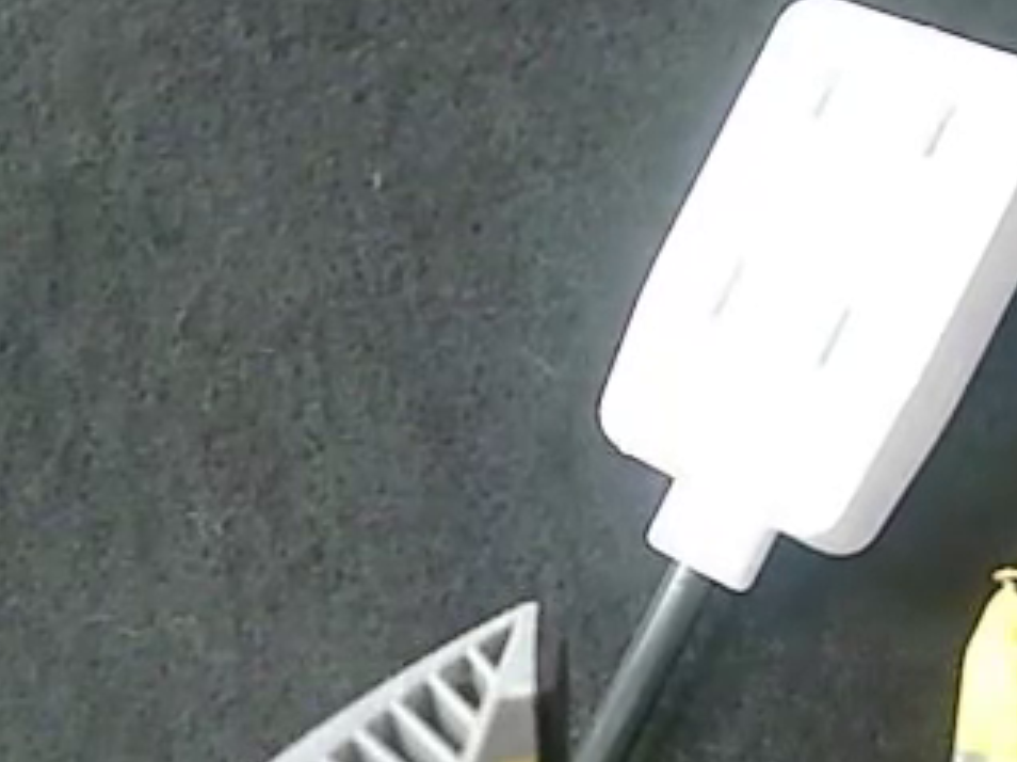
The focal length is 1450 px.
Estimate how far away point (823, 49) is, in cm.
14.1
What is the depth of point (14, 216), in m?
0.200
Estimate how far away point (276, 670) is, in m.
0.171
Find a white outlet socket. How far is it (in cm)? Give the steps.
Position in the image: (836, 308)
Edge pixels: (724, 498), (954, 37)
Apparent size = sqrt((954 - 724)**2 + (498 - 37)**2) = 515 px
Actual size ~ 4.8 cm
Depth = focal length * actual size / apparent size = 1450 * 4.8 / 515 = 13.5 cm
